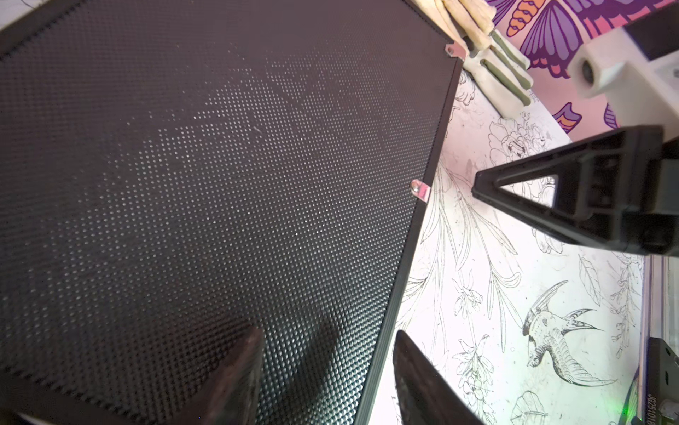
Q: I'd like the distance from the camera to pixel <533, 261>. Report lengths in cm. Number only.
A: 27.1
Q: In terms of distance from the camera, does pixel <458, 243> exceed pixel <246, 356>? True or false?
A: true
Q: Please report the distance between the lens and pixel <110, 48>. Report lengths in cm. Number only.
A: 11.4
Q: Out of pixel <606, 117> and pixel <468, 364>, which is closer in?
A: pixel <468, 364>
Q: How far is pixel <606, 117> from pixel <458, 243>? Report lengths in cm. Number only.
A: 36.0
Q: Let me know the depth of pixel <562, 389>. Report lengths in cm. Number only.
A: 24.0
